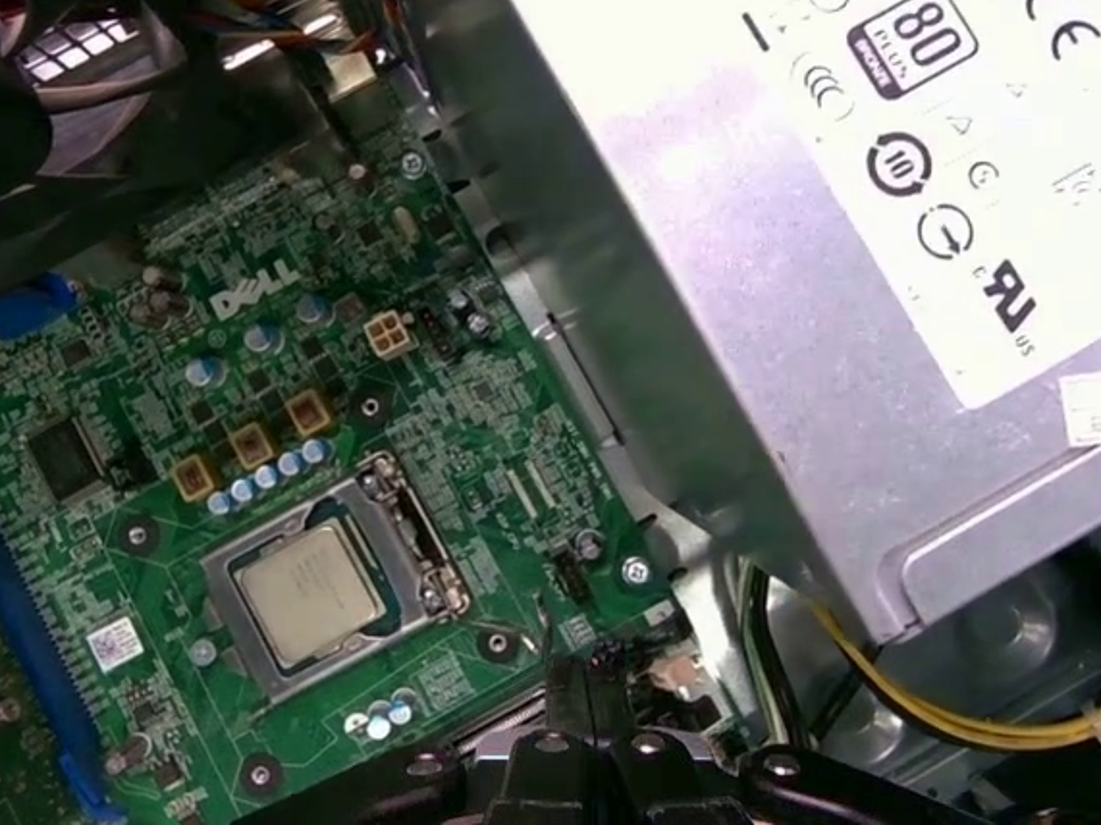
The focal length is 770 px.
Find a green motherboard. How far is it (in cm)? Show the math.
Position in the image: (288, 479)
Opposite edges: (21, 597), (545, 360)
Apparent size = sqrt((545 - 21)^2 + (597 - 360)^2) = 575 px
Real size ≈ 16.2 cm
Depth = focal length * real size / apparent size = 770 * 16.2 / 575 = 21.7 cm
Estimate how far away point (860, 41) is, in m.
0.08
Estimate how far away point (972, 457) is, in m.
0.07
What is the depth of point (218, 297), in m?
0.22
